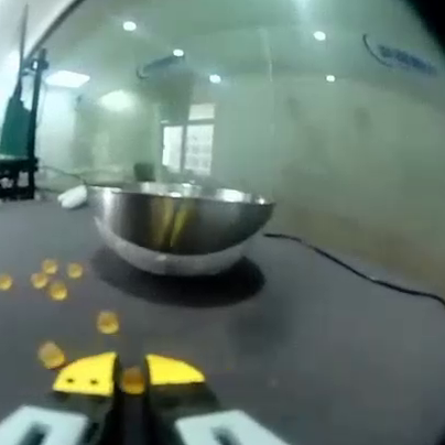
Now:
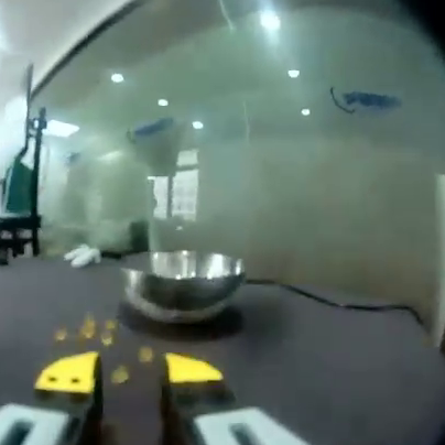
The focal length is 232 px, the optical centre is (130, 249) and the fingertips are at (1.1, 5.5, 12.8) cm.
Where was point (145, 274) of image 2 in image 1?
[125, 201]
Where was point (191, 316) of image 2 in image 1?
[187, 265]
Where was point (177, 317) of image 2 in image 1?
[167, 265]
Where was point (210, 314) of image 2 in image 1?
[216, 266]
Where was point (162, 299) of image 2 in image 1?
[146, 236]
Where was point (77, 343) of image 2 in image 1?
[28, 293]
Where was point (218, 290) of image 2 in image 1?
[228, 227]
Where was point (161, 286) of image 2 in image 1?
[145, 218]
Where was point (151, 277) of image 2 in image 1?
[133, 204]
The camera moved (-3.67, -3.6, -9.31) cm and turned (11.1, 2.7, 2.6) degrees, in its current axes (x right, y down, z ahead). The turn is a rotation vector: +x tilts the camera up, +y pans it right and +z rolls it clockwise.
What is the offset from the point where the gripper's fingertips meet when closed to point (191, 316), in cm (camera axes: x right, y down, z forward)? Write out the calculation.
In image 1: (187, 265)
Lens distortion: too large to triangulate
Estimated depth ≈ 27.8 cm
Right of the camera ≈ 7.6 cm
Down from the camera ≈ 8.5 cm
From the fingertips = (right, down, depth) - fingertips = (7.6, 8.5, 27.8) - (1.1, 5.5, 12.8) = (6.5, 3.0, 15.0) cm
Is that point where the fingertips would close? no
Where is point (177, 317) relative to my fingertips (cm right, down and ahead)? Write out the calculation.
In image 1: (167, 265)
Lens distortion: too large to triangulate
Estimated depth ≈ 28.3 cm
Right of the camera ≈ 6.0 cm
Down from the camera ≈ 8.7 cm
From the fingertips = (right, down, depth) - fingertips = (6.0, 8.7, 28.3) - (1.1, 5.5, 12.8) = (4.9, 3.2, 15.5) cm
Is that point where the fingertips would close? no
